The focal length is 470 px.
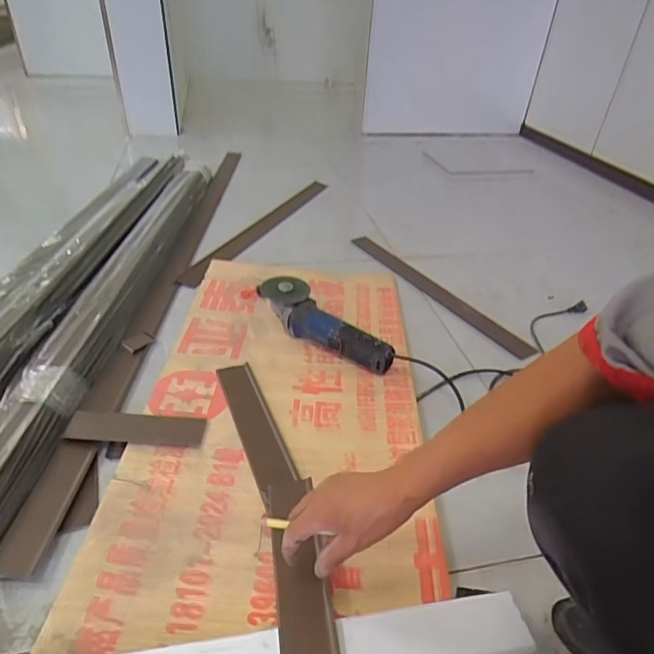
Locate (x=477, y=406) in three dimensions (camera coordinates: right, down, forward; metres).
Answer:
(0.139, 0.073, 0.436)

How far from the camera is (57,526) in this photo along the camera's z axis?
0.619 m

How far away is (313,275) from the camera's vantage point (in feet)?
4.282

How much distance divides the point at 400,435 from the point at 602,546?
1.599ft

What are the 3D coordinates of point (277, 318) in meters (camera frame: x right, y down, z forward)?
(-0.107, -0.018, 1.022)

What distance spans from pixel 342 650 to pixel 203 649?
0.471 ft

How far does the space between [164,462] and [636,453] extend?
1.999 feet

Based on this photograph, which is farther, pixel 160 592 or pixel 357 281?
pixel 357 281

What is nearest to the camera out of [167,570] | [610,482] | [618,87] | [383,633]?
[610,482]

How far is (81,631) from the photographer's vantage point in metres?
0.512

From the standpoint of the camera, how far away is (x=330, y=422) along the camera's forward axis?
785 mm

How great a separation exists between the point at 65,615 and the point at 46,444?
27.3 cm

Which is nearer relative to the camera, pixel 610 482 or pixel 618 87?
pixel 610 482

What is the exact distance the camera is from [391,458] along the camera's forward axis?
2.375 feet

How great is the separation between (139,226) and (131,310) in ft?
2.221

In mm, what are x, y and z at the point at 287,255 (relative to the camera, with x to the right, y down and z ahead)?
(-126, -227, 1502)

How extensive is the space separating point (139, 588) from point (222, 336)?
1.665 ft

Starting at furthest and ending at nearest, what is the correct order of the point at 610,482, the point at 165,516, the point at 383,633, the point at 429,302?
the point at 429,302
the point at 165,516
the point at 383,633
the point at 610,482

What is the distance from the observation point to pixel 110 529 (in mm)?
607

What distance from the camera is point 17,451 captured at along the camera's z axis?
0.689 metres

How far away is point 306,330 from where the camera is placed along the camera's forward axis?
948mm

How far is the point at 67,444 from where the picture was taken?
714 mm
